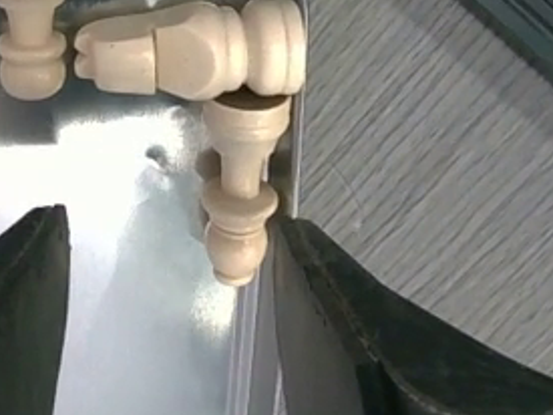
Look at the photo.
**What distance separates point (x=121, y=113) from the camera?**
about 16.4 cm

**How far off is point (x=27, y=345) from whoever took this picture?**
about 10.4 cm

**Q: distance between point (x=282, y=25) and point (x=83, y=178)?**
about 5.3 cm

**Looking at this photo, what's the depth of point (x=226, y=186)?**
about 16.6 cm

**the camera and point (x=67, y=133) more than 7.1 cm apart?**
yep

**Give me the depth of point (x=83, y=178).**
about 17.1 cm

